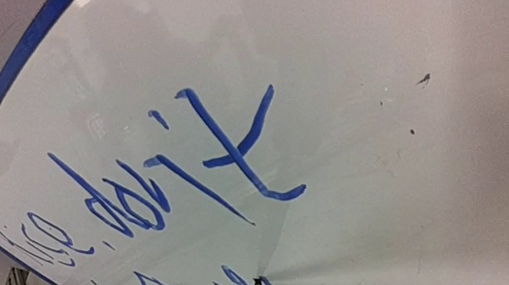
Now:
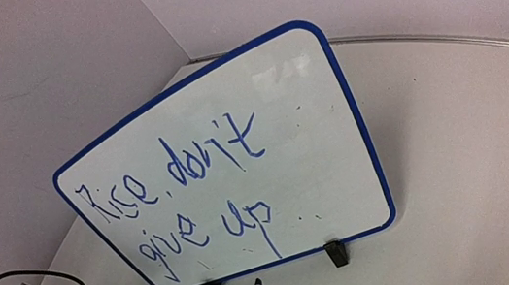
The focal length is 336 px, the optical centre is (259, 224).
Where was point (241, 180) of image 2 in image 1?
[246, 239]
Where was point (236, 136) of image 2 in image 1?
[224, 151]
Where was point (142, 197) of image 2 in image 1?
[68, 244]
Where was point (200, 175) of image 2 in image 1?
[155, 225]
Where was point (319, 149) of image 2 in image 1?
[447, 194]
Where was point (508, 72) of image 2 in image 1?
out of view
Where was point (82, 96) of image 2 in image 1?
hidden
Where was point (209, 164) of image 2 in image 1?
[167, 207]
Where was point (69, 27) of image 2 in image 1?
out of view
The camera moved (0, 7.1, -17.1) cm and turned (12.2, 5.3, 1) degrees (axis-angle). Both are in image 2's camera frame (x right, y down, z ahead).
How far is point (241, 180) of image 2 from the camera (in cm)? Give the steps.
In image 1: (246, 239)
Lens distortion: small
Without the rotation = (246, 239) rotated by (-12.2, -5.3, -1) degrees = (215, 313)
Shift in y = 313 - 180 = 133 px
Pixels from centre = 313 - 224 = 89 px
Depth = (focal length × move down - pixels from centre × move ahead) / shift = (336 × 7.1 - 89 × (-17.1)) / 133 = (2385.6 - (-1521.9)) / 133 = 3907.5 / 133 = 29.4 cm
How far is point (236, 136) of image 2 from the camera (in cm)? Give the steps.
In image 1: (224, 151)
Lens distortion: small
Without the rotation = (224, 151) rotated by (-12.2, -5.3, -1) degrees = (193, 224)
Shift in y = 224 - 136 = 88 px
Pixels from centre = 224 - 224 = 0 px
Depth = (focal length × move down - pixels from centre × move ahead) / shift = (336 × 7.1 - 0 × (-17.1)) / 88 = (2385.6 - 0) / 88 = 2385.6 / 88 = 27.1 cm
